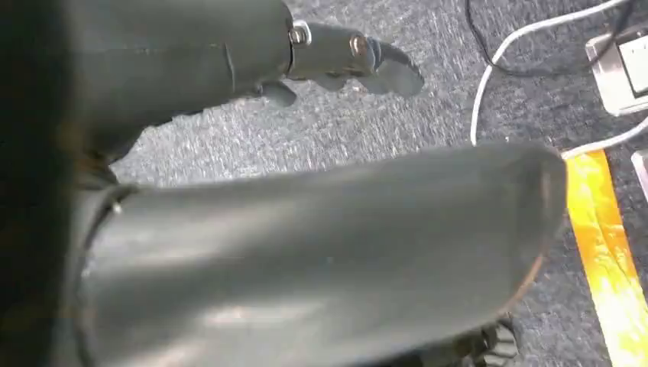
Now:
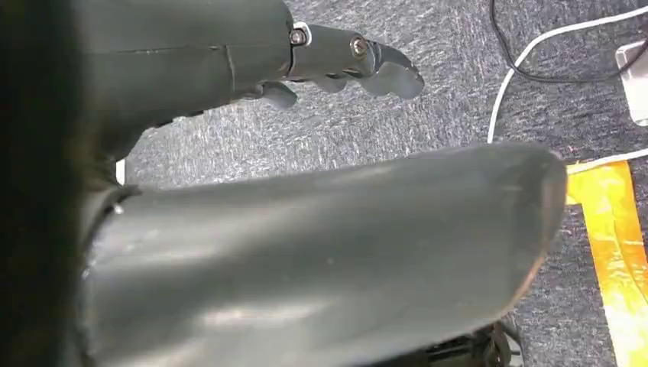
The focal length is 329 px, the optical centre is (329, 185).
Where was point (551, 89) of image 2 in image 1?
[527, 83]
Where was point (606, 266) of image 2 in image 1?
[590, 251]
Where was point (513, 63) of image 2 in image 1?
[490, 60]
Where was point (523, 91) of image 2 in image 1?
[501, 86]
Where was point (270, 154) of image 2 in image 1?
[259, 160]
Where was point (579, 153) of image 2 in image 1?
[558, 143]
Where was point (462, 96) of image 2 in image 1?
[444, 94]
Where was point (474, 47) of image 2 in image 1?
[453, 45]
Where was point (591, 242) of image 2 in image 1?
[574, 228]
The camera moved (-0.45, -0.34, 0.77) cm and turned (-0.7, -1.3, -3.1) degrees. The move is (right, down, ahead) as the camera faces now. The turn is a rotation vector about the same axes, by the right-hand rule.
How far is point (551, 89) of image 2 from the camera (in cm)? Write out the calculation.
Same point in image 1: (527, 83)
Lens distortion: small
With the camera's turn undone = (527, 83) rotated by (0.7, 1.3, 3.1) degrees = (544, 88)
Disparity in x = 544 − 551 = -7 px, too small to triangulate
Depth by eye ≈ 42.7 cm
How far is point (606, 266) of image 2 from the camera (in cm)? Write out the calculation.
Same point in image 1: (590, 251)
Lens distortion: small
With the camera's turn undone = (590, 251) rotated by (0.7, 1.3, 3.1) degrees = (598, 262)
Disparity in x = 598 − 606 = -8 px, too small to triangulate
Depth by eye ≈ 40.0 cm
